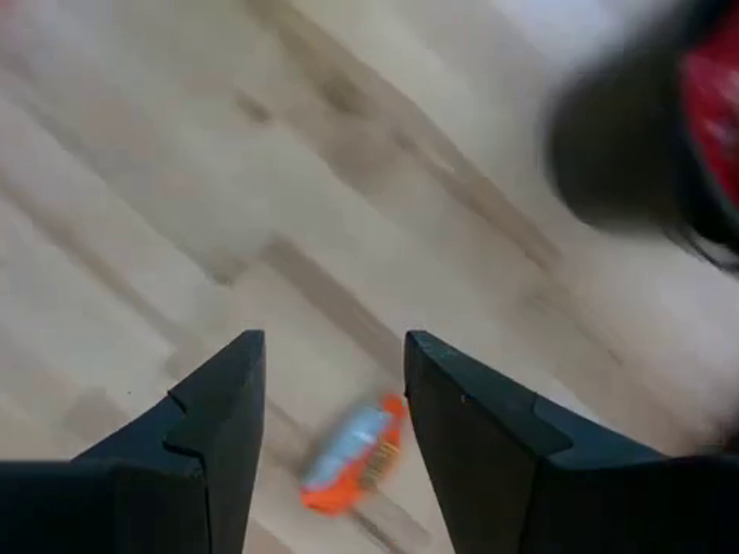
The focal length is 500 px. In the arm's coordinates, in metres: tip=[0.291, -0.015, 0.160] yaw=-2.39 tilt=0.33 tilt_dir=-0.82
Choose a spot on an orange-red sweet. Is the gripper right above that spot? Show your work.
Orange-red sweet: pixel (353, 453)
Where the gripper would land: (321, 298)
Offset right in the image ≈ 0.017 m
Offset up in the image ≈ -0.081 m
Image right, in the arm's axes = (cos(yaw), sin(yaw)) = (cos(-2.39), sin(-2.39)) = (-0.731, -0.683)
Image up, in the arm's axes = (-sin(yaw), cos(yaw)) = (0.683, -0.731)
Move = offset right × image right + offset up × image up = 0.017 × (-0.731, -0.683) + (-0.081) × (0.683, -0.731) = (-0.068, 0.048) m
New position = tip + move = (0.291, -0.015) + (-0.068, 0.048) = (0.223, 0.033) m
Length of the move = √((-0.068)² + 0.048²) = 0.083 m
Lined up (within 0.02 m)? 0.083 ≥ 0.02, so no
